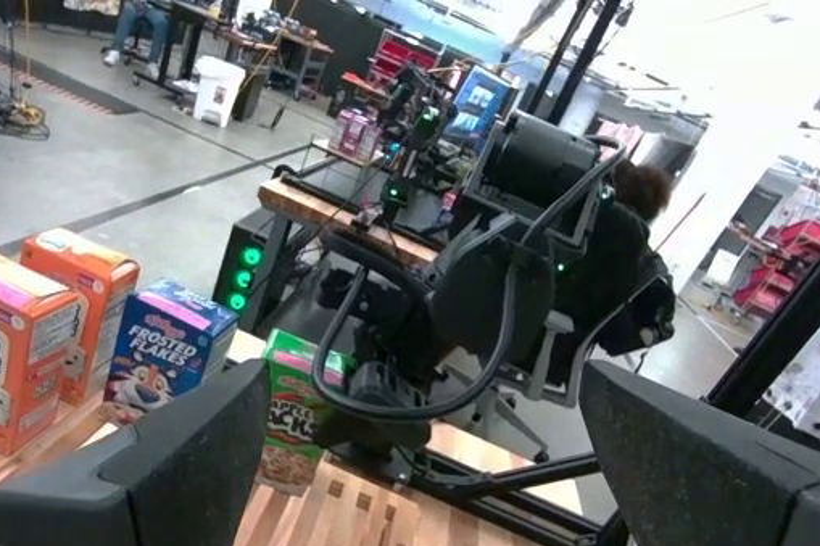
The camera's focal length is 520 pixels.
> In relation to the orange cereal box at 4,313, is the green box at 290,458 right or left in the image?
Right.
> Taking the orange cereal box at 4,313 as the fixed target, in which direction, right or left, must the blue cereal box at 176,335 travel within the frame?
Left.
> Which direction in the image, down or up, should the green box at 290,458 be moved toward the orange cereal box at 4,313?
Up.
